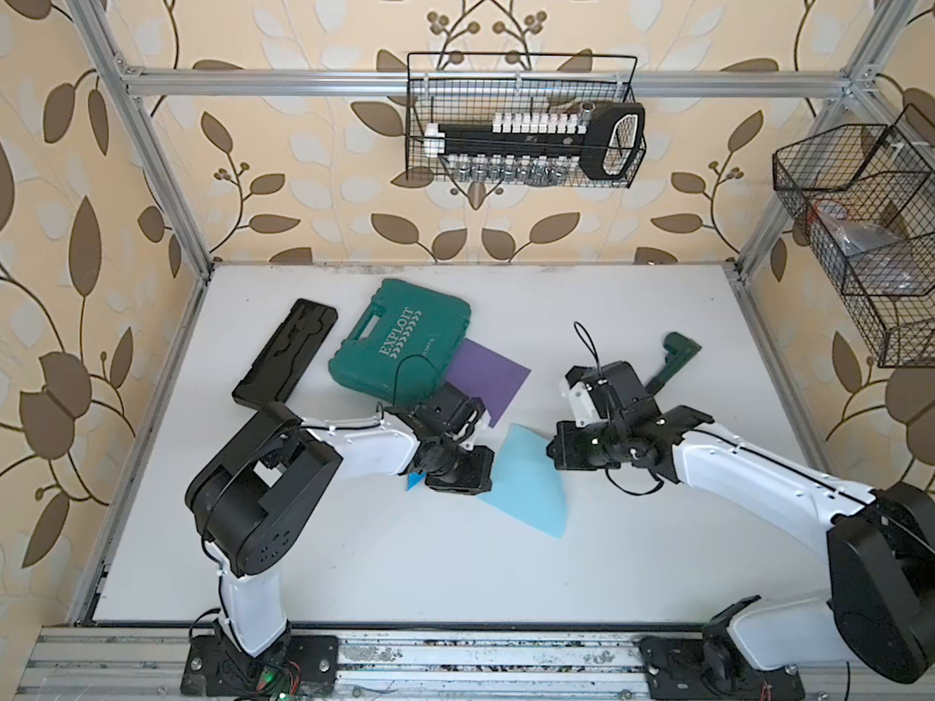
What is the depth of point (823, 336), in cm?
103.2
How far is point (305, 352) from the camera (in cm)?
107.3
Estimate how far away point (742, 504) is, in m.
0.554
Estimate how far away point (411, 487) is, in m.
0.912
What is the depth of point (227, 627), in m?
0.613
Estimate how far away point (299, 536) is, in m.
0.525
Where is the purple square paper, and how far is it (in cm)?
(479, 371), 109.5 cm
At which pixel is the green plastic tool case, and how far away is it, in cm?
(403, 347), 102.9 cm
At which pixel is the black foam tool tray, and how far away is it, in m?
(275, 374), 1.037 m
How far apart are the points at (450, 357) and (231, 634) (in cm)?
56.6
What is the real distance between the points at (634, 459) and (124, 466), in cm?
84.8
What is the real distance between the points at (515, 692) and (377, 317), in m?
0.661
